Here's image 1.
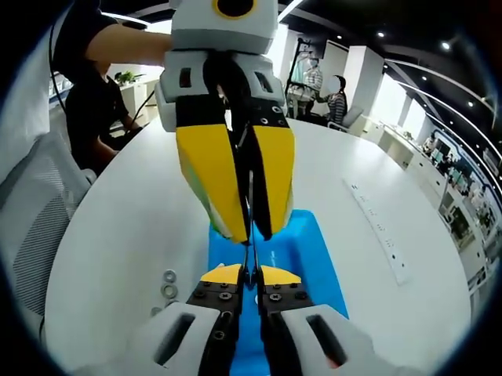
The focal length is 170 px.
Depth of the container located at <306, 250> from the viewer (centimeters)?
18.8 centimetres
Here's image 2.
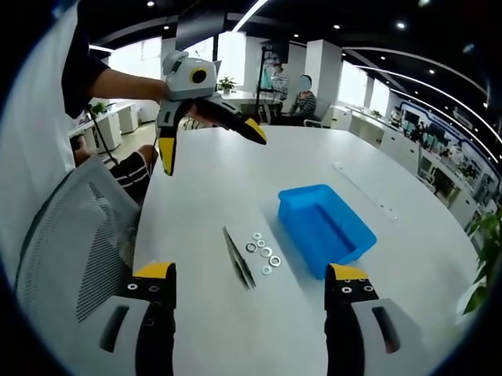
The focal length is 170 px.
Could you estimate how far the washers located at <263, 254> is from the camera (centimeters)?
25.0 centimetres
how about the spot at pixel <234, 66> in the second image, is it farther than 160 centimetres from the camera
yes
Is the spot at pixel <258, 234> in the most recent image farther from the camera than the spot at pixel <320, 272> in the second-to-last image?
yes
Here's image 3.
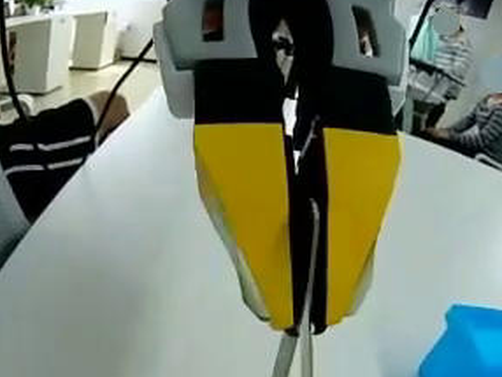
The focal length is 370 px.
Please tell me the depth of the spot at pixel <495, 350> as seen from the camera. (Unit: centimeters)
19.1 centimetres
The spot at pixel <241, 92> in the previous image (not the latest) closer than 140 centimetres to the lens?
no
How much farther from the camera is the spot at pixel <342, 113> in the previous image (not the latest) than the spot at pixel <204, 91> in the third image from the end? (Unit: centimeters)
262.6 centimetres
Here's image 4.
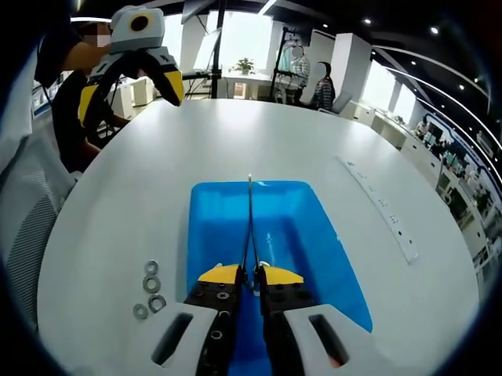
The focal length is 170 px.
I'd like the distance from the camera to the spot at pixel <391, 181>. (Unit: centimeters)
32.9 centimetres
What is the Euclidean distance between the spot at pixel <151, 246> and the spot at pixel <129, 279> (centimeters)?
4.6 centimetres
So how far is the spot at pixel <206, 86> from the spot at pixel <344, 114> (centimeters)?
338.0 centimetres
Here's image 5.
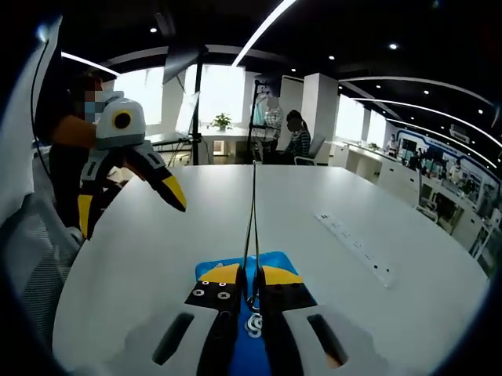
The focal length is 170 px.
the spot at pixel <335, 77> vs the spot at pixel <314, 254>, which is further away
the spot at pixel <335, 77>
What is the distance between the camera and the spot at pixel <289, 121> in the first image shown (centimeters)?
66.3 centimetres
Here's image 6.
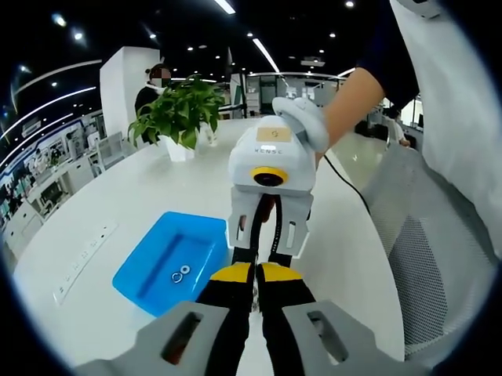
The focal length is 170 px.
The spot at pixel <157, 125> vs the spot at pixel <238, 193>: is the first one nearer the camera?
no
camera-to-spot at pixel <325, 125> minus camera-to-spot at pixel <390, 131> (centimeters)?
-351.3 centimetres
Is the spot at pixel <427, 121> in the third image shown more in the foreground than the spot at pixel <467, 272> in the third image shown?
no
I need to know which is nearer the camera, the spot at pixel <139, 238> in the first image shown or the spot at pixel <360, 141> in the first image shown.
the spot at pixel <139, 238> in the first image shown
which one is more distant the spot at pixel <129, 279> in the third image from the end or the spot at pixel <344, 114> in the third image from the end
the spot at pixel <344, 114> in the third image from the end
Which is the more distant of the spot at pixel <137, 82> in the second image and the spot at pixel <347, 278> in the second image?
the spot at pixel <137, 82> in the second image
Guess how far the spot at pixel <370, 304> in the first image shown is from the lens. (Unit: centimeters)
14.7 centimetres
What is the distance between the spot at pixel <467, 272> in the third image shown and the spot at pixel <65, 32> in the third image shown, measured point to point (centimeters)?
363.3 centimetres
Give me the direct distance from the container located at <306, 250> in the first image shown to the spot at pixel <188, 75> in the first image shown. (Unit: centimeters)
20.9 centimetres
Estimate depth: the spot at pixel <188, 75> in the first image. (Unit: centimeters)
7.2 centimetres
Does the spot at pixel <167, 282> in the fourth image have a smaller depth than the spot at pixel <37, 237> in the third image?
yes
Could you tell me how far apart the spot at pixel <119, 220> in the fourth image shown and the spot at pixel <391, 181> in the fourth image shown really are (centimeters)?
57.4 centimetres
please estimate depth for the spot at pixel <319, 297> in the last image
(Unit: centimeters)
17.1 centimetres
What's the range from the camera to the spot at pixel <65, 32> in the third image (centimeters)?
294.0 centimetres
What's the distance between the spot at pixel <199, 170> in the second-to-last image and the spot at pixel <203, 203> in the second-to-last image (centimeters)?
29.1 centimetres
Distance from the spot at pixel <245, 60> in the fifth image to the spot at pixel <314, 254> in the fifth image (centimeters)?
466.1 centimetres
